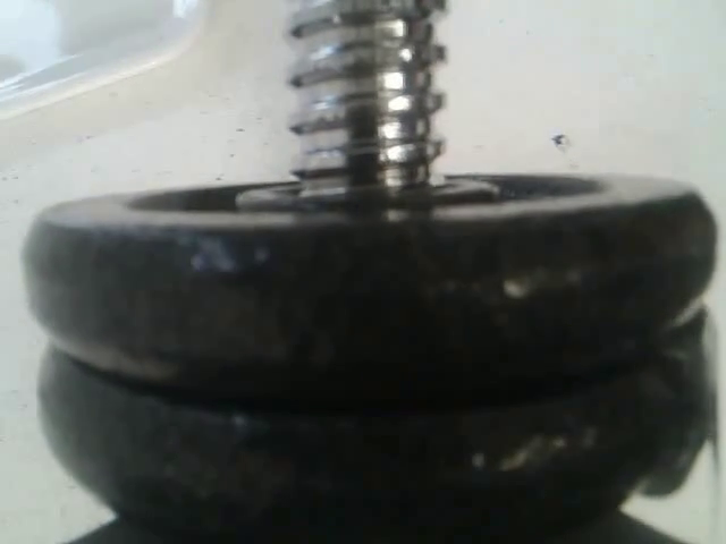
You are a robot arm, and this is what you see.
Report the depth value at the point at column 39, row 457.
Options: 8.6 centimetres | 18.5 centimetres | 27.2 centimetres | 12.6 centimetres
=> 18.5 centimetres
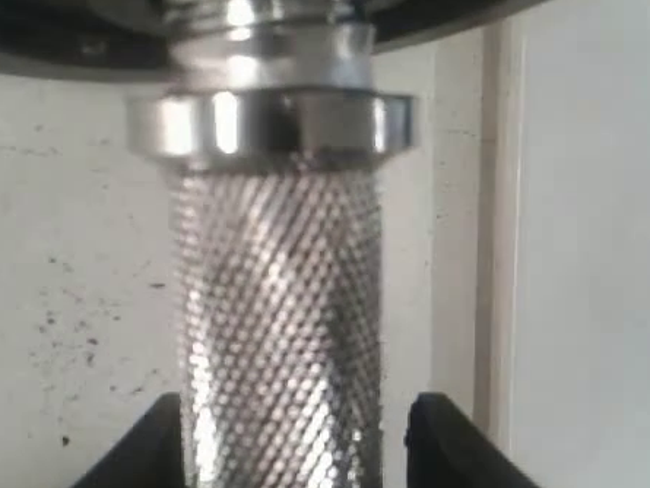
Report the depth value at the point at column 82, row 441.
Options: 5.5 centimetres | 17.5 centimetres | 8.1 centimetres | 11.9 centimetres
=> 11.9 centimetres
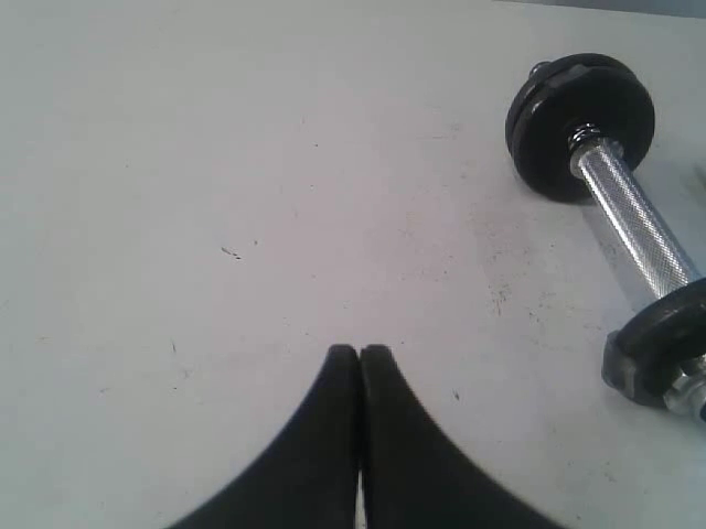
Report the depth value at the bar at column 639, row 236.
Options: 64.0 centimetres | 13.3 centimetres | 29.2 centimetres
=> 29.2 centimetres
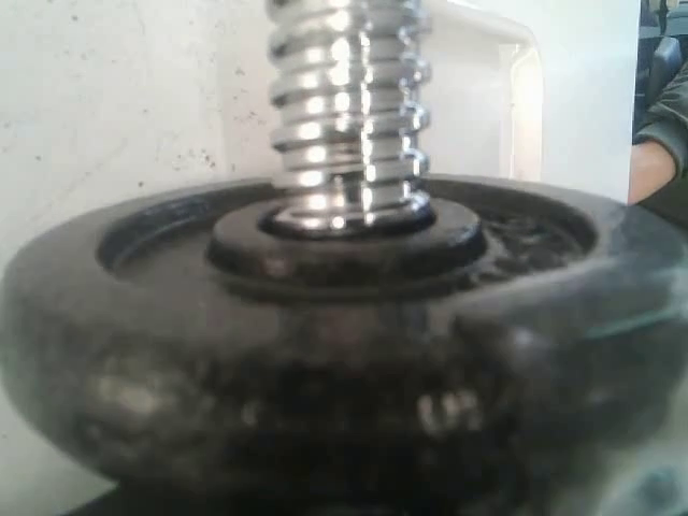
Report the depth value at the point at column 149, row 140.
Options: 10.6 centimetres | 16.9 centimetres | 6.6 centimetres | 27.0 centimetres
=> 10.6 centimetres
